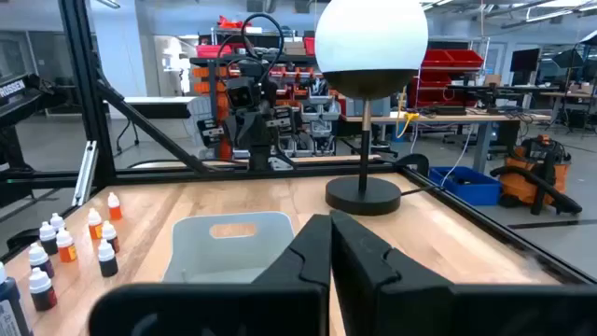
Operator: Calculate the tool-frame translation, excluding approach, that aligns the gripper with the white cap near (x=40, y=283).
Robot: left 29.1 cm, then down 17.3 cm
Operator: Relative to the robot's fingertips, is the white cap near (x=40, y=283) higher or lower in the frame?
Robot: lower
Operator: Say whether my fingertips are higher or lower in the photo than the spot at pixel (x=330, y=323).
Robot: higher
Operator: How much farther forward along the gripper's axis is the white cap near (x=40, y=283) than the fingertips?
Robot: about 16.2 cm
